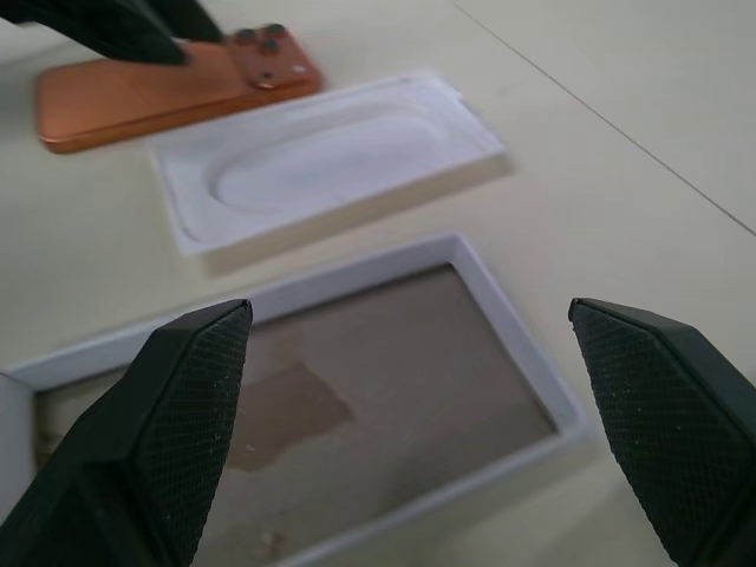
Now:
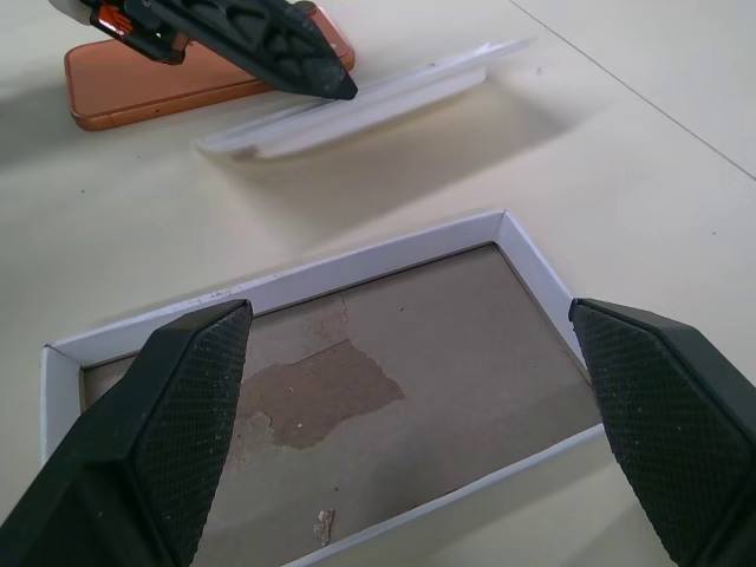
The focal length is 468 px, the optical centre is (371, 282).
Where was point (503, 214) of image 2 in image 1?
[456, 236]
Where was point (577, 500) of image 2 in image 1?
[519, 519]
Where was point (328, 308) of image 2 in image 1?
[284, 330]
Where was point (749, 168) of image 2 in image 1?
[699, 187]
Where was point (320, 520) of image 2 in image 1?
[265, 543]
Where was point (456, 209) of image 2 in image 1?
[413, 230]
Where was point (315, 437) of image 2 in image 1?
[265, 460]
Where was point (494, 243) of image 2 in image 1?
[449, 265]
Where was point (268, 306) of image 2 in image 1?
hidden
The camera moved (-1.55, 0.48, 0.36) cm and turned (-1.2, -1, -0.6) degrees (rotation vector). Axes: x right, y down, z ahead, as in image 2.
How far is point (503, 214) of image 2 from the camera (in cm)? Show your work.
Same point in image 1: (456, 236)
Lens distortion: small
With the camera's turn undone = (456, 236) rotated by (1.2, 1, 0.6) degrees = (465, 227)
Shift in x = 465 - 503 = -38 px
Pixels from centre = 465 - 371 = 94 px
Depth = (focal length * move right - pixels from centre * move ahead) / shift = (468 * (-1.55) - 94 * 0.36) / (-38) = (-725.4 - 33.84) / (-38) = -759.24 / (-38) = 20.0 cm
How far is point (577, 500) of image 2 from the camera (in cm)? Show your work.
Same point in image 1: (519, 519)
Lens distortion: small
With the camera's turn undone = (519, 519) rotated by (1.2, 1, 0.6) degrees = (524, 510)
Shift in x = 524 - 577 = -53 px
Pixels from centre = 524 - 371 = 153 px
Depth = (focal length * move right - pixels from centre * move ahead) / shift = (468 * (-1.55) - 153 * 0.36) / (-53) = (-725.4 - 55.08) / (-53) = -780.48 / (-53) = 14.7 cm
